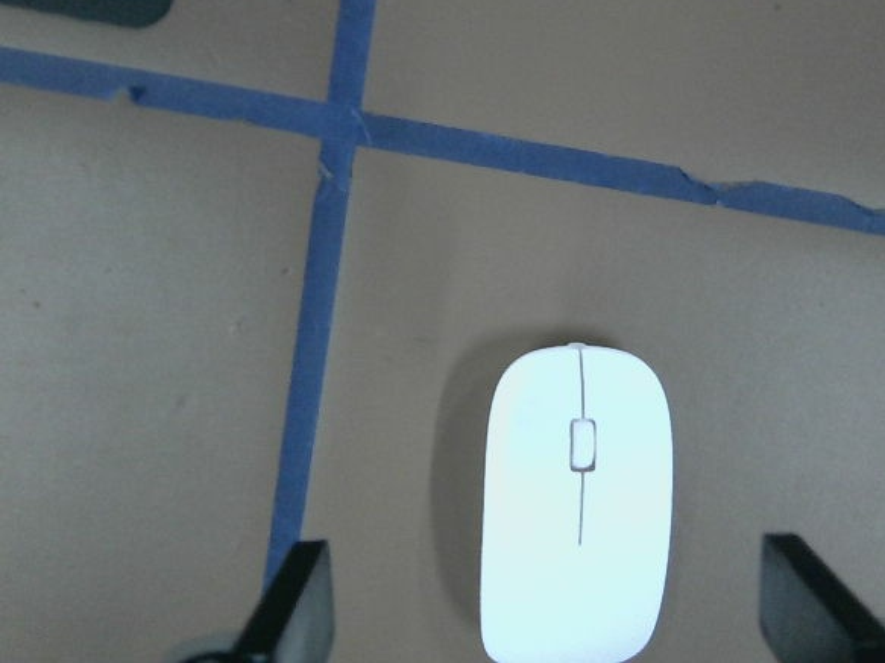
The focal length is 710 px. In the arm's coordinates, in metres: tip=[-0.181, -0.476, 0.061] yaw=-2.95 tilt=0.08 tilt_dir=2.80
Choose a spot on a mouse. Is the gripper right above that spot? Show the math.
Mouse: pixel (579, 436)
Going straight down, the gripper lands at: (517, 468)
Error right in the image: about 0.019 m
Error up in the image: about 0.009 m
Image right, in the arm's axes = (cos(yaw), sin(yaw)) = (cos(-2.95), sin(-2.95)) = (-0.982, -0.190)
Image up, in the arm's axes = (-sin(yaw), cos(yaw)) = (0.190, -0.982)
Move = error right * image right + error up * image up = 0.019 * (-0.982, -0.190) + 0.009 * (0.190, -0.982) = (-0.017, -0.012) m
New position = tip + move = (-0.181, -0.476) + (-0.017, -0.012) = (-0.198, -0.488) m
Distance to move = sqrt((-0.017)^2 + (-0.012)^2) = 0.021 m
Lined up (within 0.02 m)? 0.021 >= 0.02, so no
